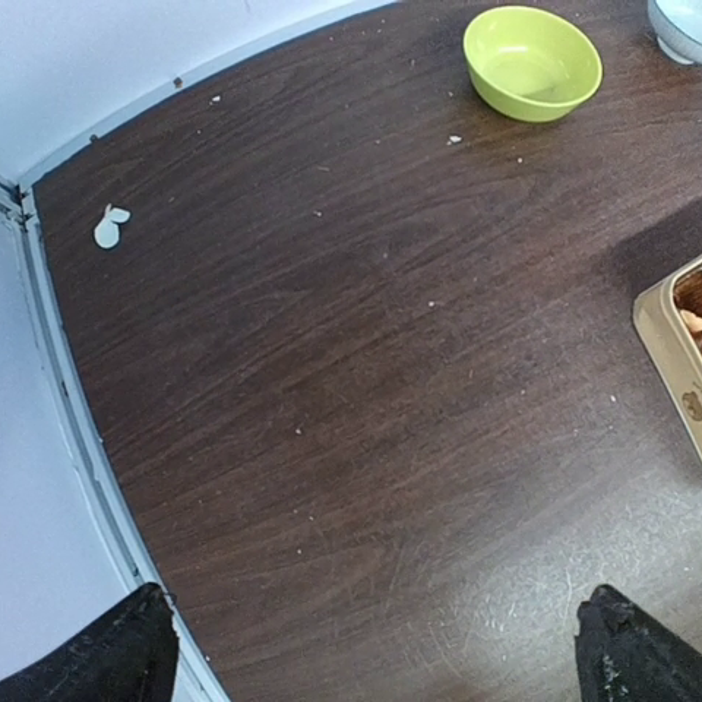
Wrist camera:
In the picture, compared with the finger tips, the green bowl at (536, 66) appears higher.
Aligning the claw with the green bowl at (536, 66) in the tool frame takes 14.0cm to the right and 17.8cm up.
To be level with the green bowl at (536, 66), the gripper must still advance 37.7cm.
